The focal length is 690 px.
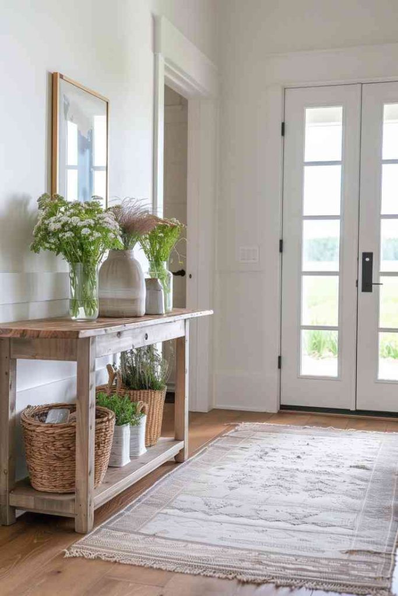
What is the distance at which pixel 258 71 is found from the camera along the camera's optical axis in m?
4.76

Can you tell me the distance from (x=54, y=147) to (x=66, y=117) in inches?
6.8

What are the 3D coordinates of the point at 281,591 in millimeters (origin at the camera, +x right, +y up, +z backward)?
(240, -854, -1995)

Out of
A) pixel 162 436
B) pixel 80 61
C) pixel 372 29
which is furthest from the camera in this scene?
pixel 372 29

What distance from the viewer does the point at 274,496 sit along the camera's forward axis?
2.82 meters

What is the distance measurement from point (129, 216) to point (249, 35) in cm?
249

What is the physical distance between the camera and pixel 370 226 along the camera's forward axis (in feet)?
15.1

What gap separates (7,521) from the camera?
7.99 ft

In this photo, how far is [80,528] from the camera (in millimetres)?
2381

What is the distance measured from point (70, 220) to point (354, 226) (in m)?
2.61

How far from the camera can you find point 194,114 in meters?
4.78

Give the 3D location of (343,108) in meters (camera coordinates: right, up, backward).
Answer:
(0.97, 1.27, -4.62)

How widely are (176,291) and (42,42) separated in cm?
285

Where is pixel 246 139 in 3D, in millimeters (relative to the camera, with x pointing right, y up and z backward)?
(329, 1103, -4789)

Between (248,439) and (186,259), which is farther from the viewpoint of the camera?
(186,259)

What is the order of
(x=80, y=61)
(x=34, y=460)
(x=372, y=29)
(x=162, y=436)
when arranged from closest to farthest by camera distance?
(x=34, y=460)
(x=80, y=61)
(x=162, y=436)
(x=372, y=29)

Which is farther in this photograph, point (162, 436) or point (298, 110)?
point (298, 110)

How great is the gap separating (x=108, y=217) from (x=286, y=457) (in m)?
1.61

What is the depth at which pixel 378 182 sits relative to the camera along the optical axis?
4.57 meters

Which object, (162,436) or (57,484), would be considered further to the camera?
(162,436)

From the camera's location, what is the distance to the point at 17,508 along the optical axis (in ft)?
8.09

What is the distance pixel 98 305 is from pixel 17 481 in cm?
73

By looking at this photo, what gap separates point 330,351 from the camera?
4.70 metres
